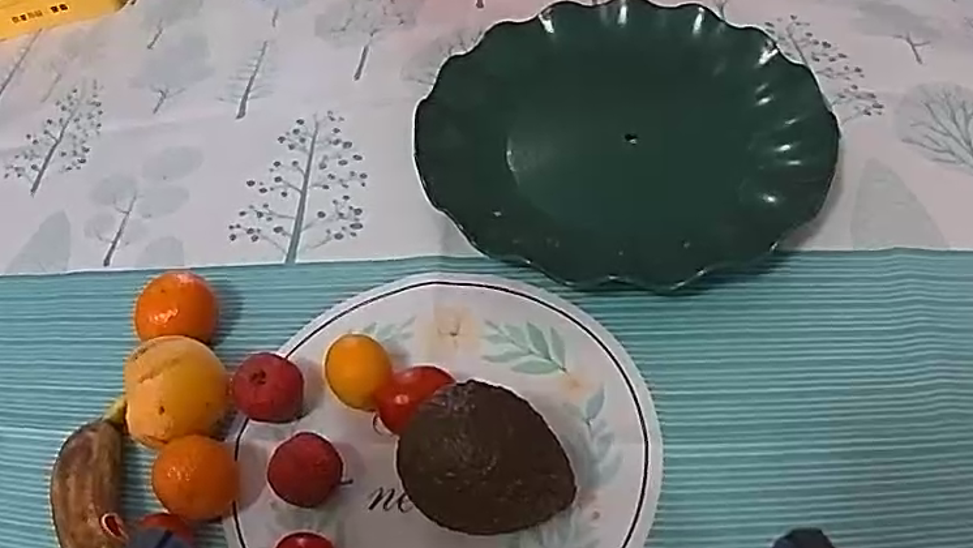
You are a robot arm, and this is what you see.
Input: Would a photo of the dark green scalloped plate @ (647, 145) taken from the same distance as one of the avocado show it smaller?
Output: No
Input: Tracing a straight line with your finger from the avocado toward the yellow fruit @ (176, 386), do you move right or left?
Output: Left
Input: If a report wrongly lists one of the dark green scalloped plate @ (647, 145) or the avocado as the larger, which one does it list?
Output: The avocado
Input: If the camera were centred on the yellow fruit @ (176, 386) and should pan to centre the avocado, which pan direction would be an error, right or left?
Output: Left
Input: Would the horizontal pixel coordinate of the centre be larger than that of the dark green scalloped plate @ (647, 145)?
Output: No
